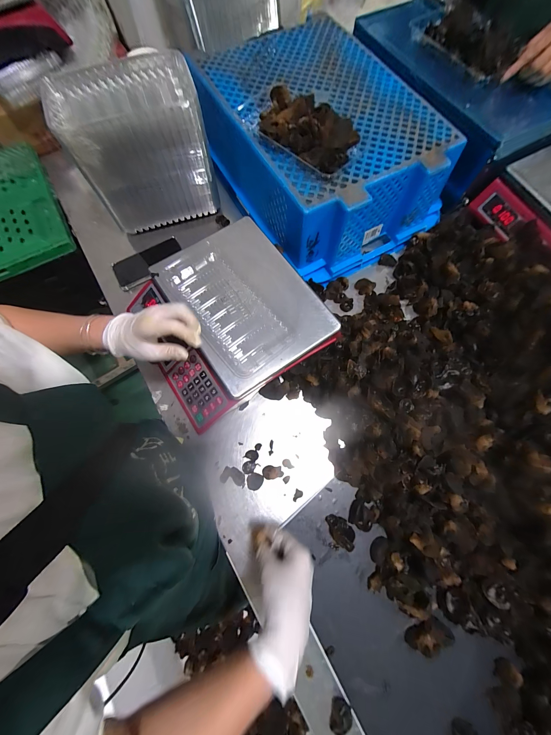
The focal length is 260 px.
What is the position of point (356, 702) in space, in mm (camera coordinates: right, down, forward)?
(116, 477, 365)

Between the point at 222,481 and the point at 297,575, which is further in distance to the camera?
the point at 222,481

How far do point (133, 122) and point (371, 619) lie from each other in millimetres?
896

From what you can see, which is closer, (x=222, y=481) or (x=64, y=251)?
(x=222, y=481)

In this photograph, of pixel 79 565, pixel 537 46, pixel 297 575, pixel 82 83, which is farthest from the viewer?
pixel 537 46

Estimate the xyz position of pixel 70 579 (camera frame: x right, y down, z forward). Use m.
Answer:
(-0.149, 0.155, 0.187)

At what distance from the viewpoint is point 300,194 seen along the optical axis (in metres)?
0.45

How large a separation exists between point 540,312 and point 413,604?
20.48 inches

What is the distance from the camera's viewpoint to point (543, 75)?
53.3cm

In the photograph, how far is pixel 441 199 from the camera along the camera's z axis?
62.2 cm

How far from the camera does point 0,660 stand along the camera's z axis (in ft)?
0.45

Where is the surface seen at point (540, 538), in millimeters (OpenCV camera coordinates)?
(374, 241, 362)

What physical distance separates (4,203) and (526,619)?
1.33 m

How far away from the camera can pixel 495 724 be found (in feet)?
1.17

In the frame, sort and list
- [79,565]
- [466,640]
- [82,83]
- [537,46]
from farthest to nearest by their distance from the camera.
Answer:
[537,46] → [82,83] → [466,640] → [79,565]

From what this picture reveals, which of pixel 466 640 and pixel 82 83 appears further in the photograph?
pixel 82 83

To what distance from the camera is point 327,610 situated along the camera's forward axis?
1.318 ft

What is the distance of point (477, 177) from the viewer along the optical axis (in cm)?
60.4

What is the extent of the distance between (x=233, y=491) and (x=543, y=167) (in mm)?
949

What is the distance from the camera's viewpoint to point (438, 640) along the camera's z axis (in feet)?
1.23

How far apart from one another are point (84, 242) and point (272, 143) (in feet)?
1.66

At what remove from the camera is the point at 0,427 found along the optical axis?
204mm

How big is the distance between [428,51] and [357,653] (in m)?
1.22
